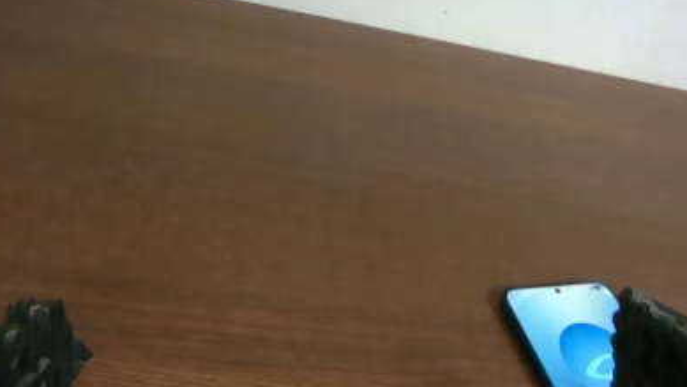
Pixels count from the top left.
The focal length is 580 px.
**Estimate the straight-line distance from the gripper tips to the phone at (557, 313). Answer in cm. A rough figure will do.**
About 27 cm.

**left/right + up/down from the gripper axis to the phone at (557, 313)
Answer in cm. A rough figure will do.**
Right: 12 cm, down: 17 cm.

